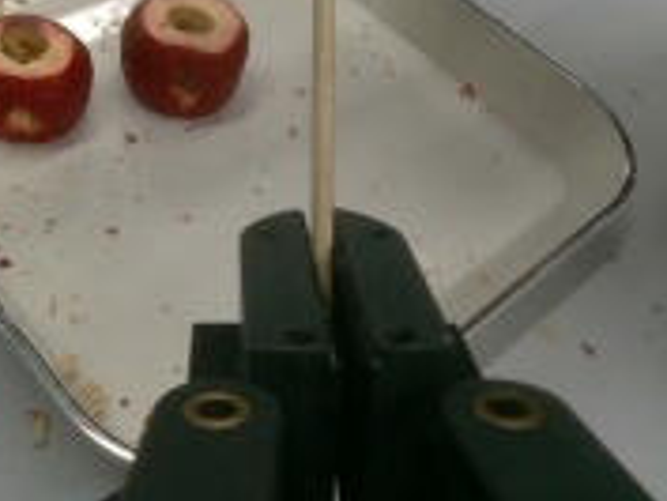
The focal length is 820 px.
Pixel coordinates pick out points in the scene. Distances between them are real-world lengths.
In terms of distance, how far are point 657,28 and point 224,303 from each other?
18.7 cm

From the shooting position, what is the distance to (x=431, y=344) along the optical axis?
0.248ft

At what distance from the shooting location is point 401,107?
215mm

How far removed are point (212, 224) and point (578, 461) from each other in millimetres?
120

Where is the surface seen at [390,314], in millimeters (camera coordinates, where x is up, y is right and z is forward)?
(-6, 5, 79)

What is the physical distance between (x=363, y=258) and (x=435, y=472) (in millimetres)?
25

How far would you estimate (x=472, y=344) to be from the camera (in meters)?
0.176

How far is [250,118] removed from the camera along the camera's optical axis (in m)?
0.197

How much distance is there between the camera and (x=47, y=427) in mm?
141

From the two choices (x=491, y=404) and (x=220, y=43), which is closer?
(x=491, y=404)

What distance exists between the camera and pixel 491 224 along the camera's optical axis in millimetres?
197

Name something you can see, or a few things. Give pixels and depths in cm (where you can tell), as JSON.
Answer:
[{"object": "thin wooden skewer", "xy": [325, 9]}, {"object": "steel tray", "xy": [540, 103], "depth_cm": 21.6}]

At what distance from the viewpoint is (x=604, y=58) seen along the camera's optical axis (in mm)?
257

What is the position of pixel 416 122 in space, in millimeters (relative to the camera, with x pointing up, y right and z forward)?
(33, 20, 212)

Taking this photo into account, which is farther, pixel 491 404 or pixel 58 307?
pixel 58 307

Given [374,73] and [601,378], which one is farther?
[374,73]

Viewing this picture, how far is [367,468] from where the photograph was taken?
0.076 m
